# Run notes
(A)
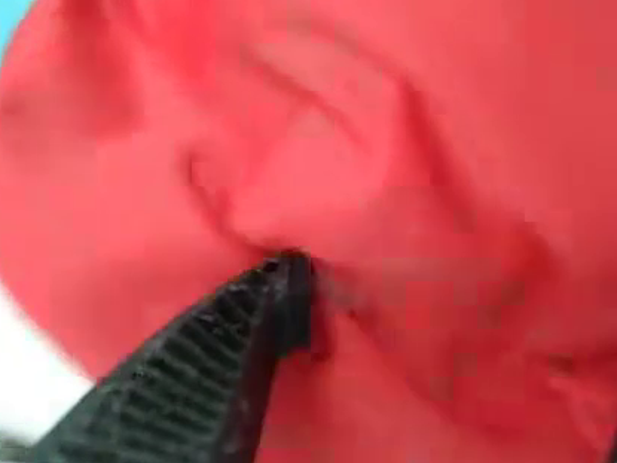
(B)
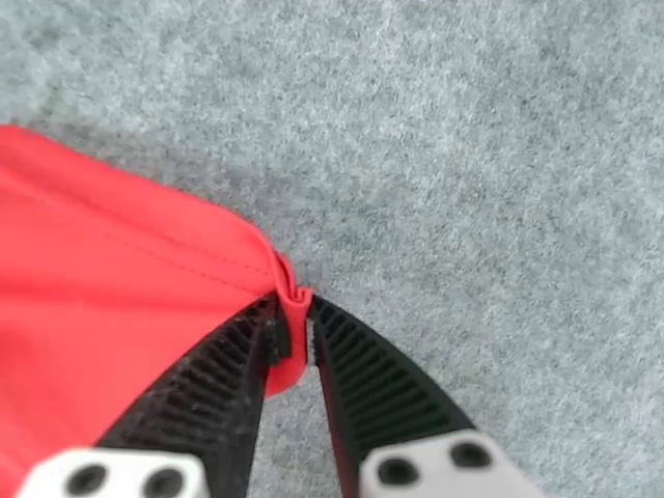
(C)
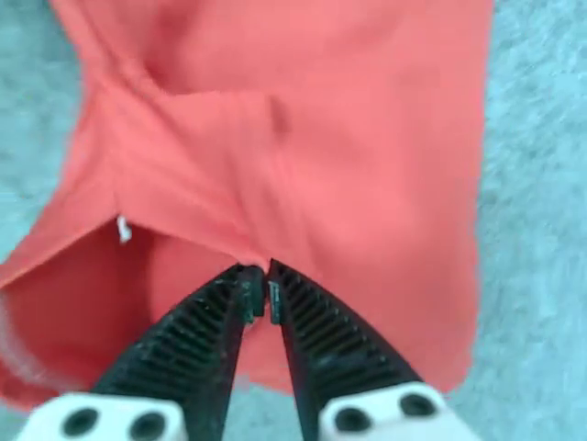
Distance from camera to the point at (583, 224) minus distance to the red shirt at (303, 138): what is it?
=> The distance from the camera to the point at (583, 224) exceeds that to the red shirt at (303, 138) by 26 mm.
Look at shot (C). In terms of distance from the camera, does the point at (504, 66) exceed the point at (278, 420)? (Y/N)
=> N
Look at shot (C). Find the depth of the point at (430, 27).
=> From the lens, the point at (430, 27) is about 140 mm away.
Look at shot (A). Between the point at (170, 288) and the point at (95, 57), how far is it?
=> The Euclidean distance from the point at (95, 57) to the point at (170, 288) measures 51 mm.
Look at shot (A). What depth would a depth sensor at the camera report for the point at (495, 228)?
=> The distance from the camera to the point at (495, 228) is 128 mm.
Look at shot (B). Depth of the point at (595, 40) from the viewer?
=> In camera coordinates, the point at (595, 40) has a depth of 161 mm.
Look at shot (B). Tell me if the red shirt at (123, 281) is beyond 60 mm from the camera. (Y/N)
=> Y
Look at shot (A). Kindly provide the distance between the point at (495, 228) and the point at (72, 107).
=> The Euclidean distance from the point at (495, 228) to the point at (72, 107) measures 91 mm.
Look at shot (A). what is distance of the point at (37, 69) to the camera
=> Measured from the camera, the point at (37, 69) is 143 mm away.
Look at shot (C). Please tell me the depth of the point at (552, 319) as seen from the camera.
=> Relative to the camera, the point at (552, 319) sits at a depth of 203 mm.
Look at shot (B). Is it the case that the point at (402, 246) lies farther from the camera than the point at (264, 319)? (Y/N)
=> Y
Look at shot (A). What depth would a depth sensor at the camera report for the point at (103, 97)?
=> Measured from the camera, the point at (103, 97) is 145 mm away.
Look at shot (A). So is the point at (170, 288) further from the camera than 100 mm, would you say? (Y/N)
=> Y
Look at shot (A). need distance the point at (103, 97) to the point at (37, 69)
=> Going straight from the point at (103, 97) to the point at (37, 69) covers 14 mm.
